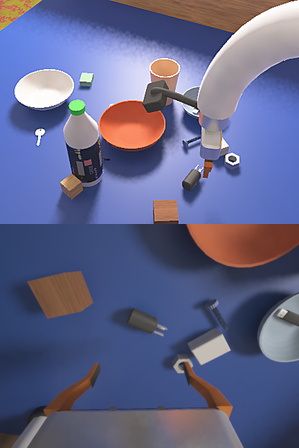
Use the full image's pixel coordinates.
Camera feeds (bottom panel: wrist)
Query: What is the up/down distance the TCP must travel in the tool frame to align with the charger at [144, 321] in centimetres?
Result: I'd say 2.7 cm up.
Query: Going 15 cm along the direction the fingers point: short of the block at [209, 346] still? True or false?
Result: False
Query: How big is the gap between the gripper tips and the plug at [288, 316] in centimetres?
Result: The plug at [288, 316] is 25.1 cm away.
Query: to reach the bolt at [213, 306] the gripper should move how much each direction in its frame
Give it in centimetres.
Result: It's 10.5 cm to the right, 4.8 cm up and 8.0 cm forward.
